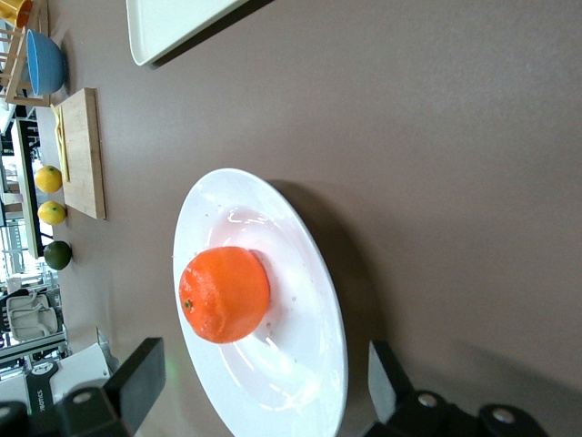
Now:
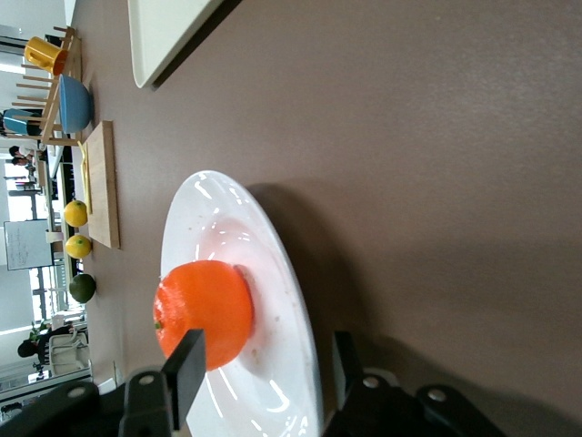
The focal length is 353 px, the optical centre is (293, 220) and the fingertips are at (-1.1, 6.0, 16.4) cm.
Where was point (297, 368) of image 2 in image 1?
[316, 343]
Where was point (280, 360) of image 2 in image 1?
[296, 334]
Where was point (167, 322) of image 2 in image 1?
[199, 302]
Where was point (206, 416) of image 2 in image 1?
[224, 386]
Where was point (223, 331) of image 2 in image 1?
[247, 309]
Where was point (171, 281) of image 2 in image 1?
[200, 266]
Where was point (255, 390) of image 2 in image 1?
[270, 359]
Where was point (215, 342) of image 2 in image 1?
[241, 319]
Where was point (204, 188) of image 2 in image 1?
[225, 182]
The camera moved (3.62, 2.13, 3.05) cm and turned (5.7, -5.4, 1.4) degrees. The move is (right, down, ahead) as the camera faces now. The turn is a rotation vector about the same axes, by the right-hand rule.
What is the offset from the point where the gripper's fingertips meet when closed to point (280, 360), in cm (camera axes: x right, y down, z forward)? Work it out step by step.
Match in image 1: (296, 334)
Lens distortion: small
Without the rotation = (296, 334) rotated by (-5.7, 5.4, -1.4) degrees = (334, 374)
Shift in x = 334 − 280 = 54 px
Pixels from centre = 334 − 293 = 41 px
Depth = (focal length × move right − pixels from centre × move ahead) / shift = (353 × 3.62 − 41 × 3.05) / 54 = (1277.86 − 125.05) / 54 = 1152.81 / 54 = 21.3 cm
Right of the camera = (x − centre x) × depth / focal length = (280 − 293) × 21.3 / 353 = -0.8 cm
Down from the camera = (y − centre y) × depth / focal length = (360 − 220) × 21.3 / 353 = 8.4 cm
From the fingertips = (right, down, depth) − fingertips = (-0.8, 8.4, 21.3) − (-1.1, 6.0, 16.4) = (0.3, 2.4, 4.9) cm
Would closing now pinch that exact spot? no
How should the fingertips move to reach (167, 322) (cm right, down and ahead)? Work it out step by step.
Match in image 1: (199, 302)
Lens distortion: small
Without the rotation = (199, 302) rotated by (-5.7, 5.4, -1.4) degrees = (234, 340)
Shift in x = 234 − 167 = 67 px
Pixels from centre = 234 − 293 = -59 px
Depth = (focal length × move right − pixels from centre × move ahead) / shift = (353 × 3.62 − (-59) × 3.05) / 67 = (1277.86 − (-179.95)) / 67 = 1457.81 / 67 = 21.8 cm
Right of the camera = (x − centre x) × depth / focal length = (167 − 293) × 21.8 / 353 = -7.8 cm
Down from the camera = (y − centre y) × depth / focal length = (322 − 220) × 21.8 / 353 = 6.3 cm
From the fingertips = (right, down, depth) − fingertips = (-7.8, 6.3, 21.8) − (-1.1, 6.0, 16.4) = (-6.7, 0.3, 5.4) cm
Would closing now pinch that exact spot? no
